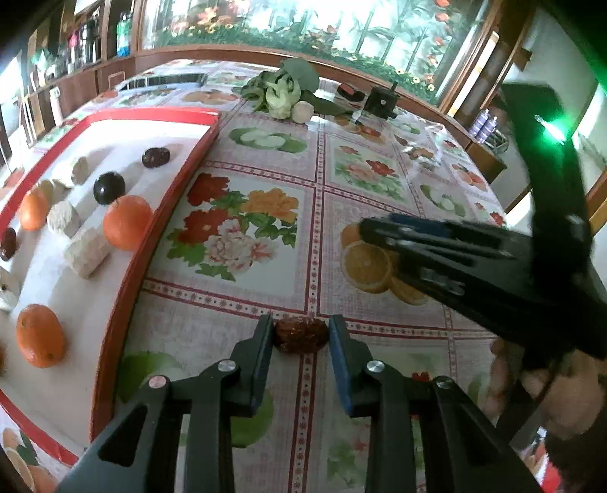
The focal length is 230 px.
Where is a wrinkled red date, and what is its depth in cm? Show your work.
Position in the image: (301, 336)
Endpoints: (300, 355), (301, 315)
Apparent size = sqrt((301 - 300)**2 + (355 - 315)**2) = 40 px
True size ~ 2.1 cm
Depth = focal length * true size / apparent size = 230 * 2.1 / 40 = 12.1 cm
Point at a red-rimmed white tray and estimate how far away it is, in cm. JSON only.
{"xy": [152, 243], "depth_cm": 11.7}
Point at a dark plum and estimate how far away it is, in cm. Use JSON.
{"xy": [109, 187], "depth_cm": 12.4}
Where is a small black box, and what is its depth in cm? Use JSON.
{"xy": [381, 101], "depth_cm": 36.2}
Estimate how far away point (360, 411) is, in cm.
6.5
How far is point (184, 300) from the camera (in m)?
0.121
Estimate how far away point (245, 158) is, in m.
0.200
